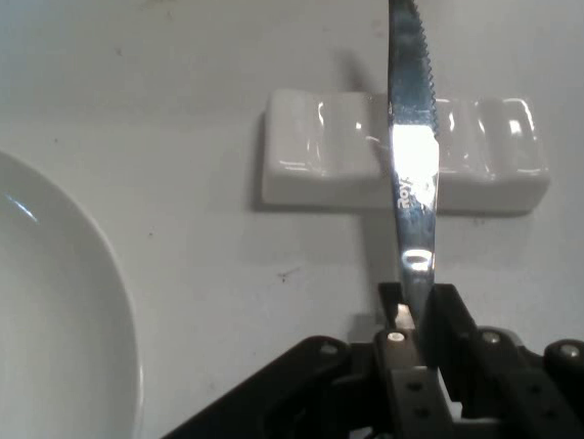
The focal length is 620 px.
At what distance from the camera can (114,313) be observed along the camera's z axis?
0.663 feet

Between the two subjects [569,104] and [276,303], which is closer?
[276,303]

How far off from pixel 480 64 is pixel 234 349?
16.1cm

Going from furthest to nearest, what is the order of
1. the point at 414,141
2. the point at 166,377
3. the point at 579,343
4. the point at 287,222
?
the point at 287,222, the point at 166,377, the point at 414,141, the point at 579,343

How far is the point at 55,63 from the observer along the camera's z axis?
0.855ft

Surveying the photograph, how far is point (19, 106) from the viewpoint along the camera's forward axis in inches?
9.90

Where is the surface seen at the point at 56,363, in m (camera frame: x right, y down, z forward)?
(-0.077, 0.047, 0.206)

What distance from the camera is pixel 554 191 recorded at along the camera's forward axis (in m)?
0.25

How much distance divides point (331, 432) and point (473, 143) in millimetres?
137

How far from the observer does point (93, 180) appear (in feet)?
0.79

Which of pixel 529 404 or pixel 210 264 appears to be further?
pixel 210 264

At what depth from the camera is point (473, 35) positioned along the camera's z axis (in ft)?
0.91

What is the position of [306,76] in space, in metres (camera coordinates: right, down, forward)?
(0.006, -0.061, 0.263)

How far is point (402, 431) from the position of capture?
3.87 inches

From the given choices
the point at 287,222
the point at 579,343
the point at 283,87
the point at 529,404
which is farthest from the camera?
the point at 283,87

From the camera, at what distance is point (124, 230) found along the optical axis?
0.23m

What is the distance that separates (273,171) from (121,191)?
0.06 meters

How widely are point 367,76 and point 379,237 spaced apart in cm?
7.5

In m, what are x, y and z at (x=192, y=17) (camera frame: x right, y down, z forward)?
(-0.043, -0.088, 0.273)

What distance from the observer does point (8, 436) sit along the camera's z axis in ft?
0.65

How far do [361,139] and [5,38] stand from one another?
0.16m

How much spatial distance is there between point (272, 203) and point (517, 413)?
146 mm
